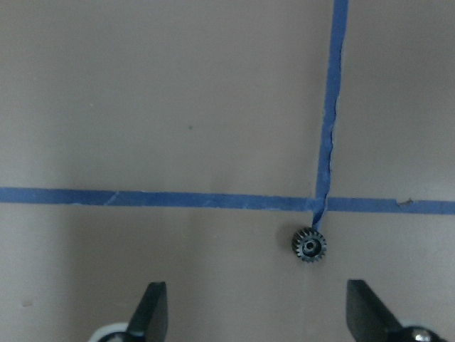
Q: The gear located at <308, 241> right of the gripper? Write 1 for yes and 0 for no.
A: 1
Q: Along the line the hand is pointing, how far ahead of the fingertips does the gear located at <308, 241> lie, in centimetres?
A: 6.2 centimetres forward.
